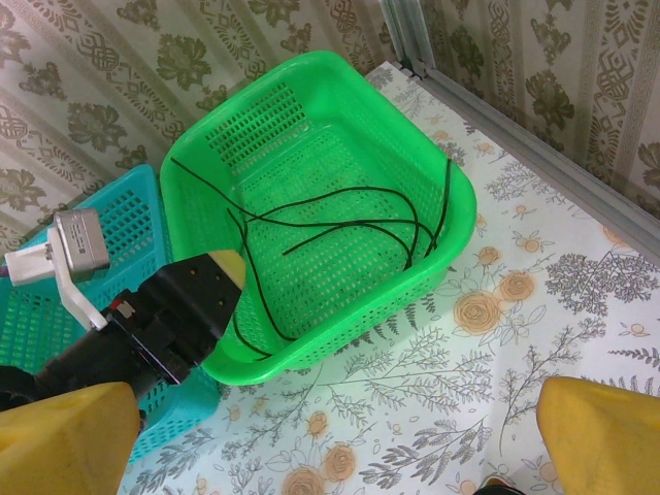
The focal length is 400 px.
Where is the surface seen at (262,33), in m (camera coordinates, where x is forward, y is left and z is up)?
(0.523, 0.092, 0.279)

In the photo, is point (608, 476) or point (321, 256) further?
point (321, 256)

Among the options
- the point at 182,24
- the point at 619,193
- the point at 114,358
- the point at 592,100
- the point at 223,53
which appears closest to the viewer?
the point at 114,358

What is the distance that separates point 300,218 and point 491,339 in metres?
0.261

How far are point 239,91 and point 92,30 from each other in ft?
0.597

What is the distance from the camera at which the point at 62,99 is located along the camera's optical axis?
18.93 inches

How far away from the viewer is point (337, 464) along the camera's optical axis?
34.0 centimetres

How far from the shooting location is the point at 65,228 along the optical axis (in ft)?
0.820

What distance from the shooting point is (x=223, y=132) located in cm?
53.9

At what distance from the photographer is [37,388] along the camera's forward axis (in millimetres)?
211

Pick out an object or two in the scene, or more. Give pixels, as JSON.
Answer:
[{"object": "black cables", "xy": [340, 196]}]

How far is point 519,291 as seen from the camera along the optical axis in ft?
1.153

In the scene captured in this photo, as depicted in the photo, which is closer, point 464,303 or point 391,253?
point 464,303

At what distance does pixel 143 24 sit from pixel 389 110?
31.2 cm

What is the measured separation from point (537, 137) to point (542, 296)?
22.8 cm

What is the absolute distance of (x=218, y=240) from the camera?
482 millimetres

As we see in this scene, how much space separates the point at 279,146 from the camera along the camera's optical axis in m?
0.574

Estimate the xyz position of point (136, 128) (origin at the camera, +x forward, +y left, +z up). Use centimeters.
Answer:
(53.8, 26.4, 16.0)
